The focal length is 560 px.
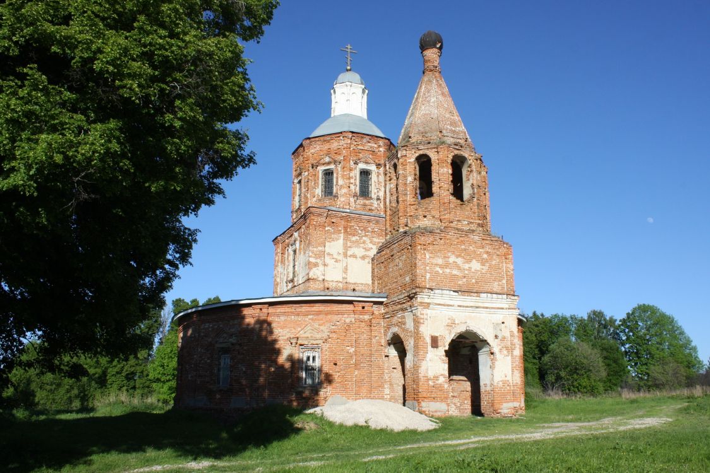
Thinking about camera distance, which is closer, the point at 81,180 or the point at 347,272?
the point at 81,180

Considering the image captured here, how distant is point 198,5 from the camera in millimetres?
9305

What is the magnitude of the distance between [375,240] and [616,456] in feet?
51.0

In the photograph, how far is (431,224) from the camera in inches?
733

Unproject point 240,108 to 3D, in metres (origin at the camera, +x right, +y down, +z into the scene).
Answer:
(-2.11, -2.35, 10.36)

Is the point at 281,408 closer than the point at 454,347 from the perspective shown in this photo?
Yes

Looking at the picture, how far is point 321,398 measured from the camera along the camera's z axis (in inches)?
708

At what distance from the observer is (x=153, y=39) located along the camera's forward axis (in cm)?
818

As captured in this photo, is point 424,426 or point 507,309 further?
point 507,309

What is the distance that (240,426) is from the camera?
1556cm

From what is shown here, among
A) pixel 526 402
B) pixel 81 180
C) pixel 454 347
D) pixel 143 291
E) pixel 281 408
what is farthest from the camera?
pixel 526 402

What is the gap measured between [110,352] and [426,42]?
15776 mm

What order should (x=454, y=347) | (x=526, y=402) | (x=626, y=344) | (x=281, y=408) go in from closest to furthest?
(x=281, y=408)
(x=454, y=347)
(x=526, y=402)
(x=626, y=344)

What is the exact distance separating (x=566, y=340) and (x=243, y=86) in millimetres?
48867

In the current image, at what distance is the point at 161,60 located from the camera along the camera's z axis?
27.5ft

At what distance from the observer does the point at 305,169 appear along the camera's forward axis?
81.9ft

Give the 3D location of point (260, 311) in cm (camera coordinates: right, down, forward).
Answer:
(-325, 257, 1934)

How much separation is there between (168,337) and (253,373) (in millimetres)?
26118

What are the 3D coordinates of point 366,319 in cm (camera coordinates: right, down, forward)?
(40, 278, 1889)

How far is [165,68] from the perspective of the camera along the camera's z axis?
28.0ft

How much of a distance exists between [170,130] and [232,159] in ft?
8.29

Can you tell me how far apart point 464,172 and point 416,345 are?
6676mm

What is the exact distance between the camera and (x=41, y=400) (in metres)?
42.1
